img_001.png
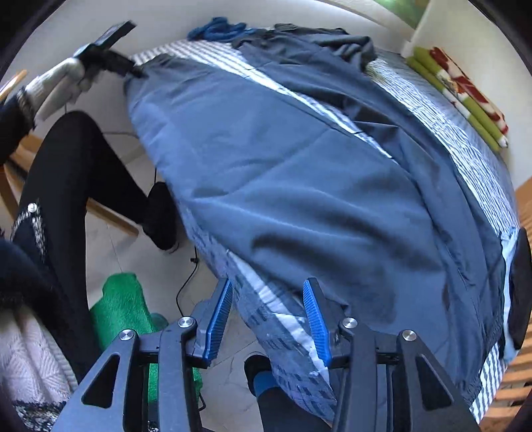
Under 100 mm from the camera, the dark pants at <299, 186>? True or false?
False.
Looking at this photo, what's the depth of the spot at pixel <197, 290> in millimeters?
594
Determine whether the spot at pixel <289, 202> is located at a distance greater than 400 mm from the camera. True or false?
False.
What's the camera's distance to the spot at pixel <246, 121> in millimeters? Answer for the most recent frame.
230
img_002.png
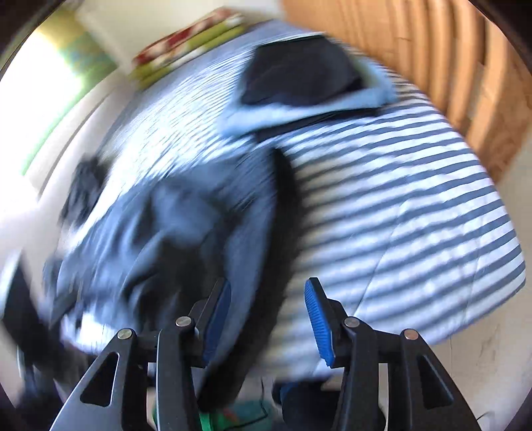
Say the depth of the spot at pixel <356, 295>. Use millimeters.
171
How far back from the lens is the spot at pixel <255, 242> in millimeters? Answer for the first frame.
164
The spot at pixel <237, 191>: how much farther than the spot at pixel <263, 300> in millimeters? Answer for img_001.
31
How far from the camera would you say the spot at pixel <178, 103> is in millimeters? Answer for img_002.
522
